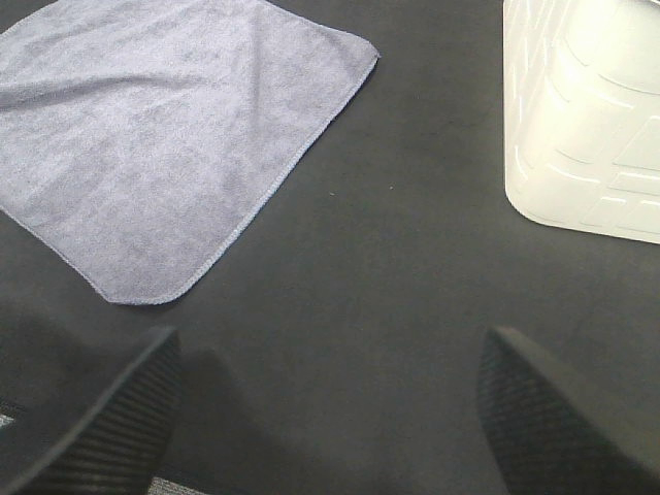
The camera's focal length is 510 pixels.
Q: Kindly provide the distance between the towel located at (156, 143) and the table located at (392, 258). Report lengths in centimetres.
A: 21.9 centimetres
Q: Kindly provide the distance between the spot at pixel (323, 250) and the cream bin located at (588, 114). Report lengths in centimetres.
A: 19.3 centimetres
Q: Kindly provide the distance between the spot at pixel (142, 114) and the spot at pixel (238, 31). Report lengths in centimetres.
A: 14.0 centimetres
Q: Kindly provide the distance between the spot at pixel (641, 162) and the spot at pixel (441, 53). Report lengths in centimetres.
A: 25.0 centimetres
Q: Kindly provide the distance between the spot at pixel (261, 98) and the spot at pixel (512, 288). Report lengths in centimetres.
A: 26.9 centimetres
